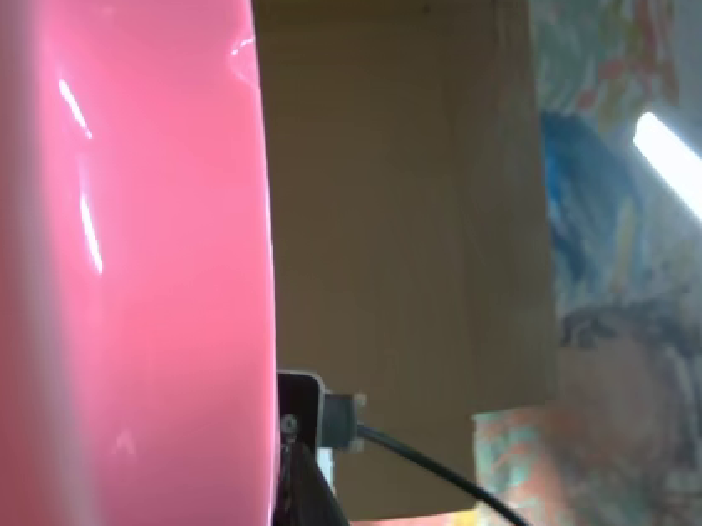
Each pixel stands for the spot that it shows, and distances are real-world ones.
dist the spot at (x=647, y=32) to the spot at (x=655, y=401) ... 145.0 cm
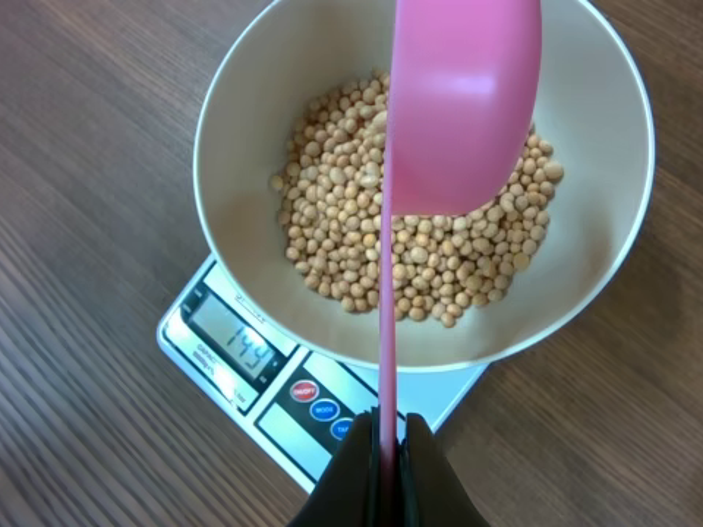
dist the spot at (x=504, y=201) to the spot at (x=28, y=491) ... 30.5 cm
